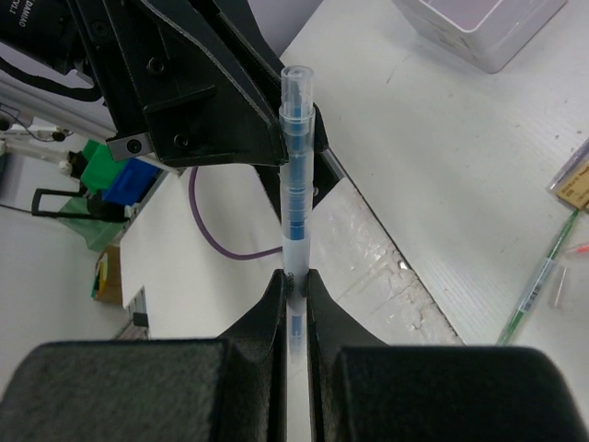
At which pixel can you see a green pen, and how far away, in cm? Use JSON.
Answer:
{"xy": [536, 277], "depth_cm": 29.5}

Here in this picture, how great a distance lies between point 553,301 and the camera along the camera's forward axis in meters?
0.283

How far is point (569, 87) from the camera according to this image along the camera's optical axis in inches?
12.50

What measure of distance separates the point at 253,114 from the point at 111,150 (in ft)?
0.275

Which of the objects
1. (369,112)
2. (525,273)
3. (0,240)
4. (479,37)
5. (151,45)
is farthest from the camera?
(0,240)

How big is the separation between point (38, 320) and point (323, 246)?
8.046ft

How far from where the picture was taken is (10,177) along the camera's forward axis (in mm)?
2635

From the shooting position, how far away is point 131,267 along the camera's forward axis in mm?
855

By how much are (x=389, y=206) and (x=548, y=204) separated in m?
0.155

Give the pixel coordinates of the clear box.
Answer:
[479,28]

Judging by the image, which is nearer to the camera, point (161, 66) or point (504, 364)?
point (504, 364)

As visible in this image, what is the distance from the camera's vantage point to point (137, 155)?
6.12 inches

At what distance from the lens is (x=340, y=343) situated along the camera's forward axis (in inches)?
2.98

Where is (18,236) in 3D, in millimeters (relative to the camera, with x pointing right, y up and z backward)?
(-1919, -65, -2424)

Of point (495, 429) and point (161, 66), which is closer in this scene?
point (495, 429)

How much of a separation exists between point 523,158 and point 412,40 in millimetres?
227

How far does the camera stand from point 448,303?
13.30 inches

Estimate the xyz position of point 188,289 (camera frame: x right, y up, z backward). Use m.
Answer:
(-0.206, -0.114, -0.654)

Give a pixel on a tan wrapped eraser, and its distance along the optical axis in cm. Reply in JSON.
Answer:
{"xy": [572, 184], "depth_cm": 28.6}

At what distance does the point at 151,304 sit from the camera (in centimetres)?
73.6
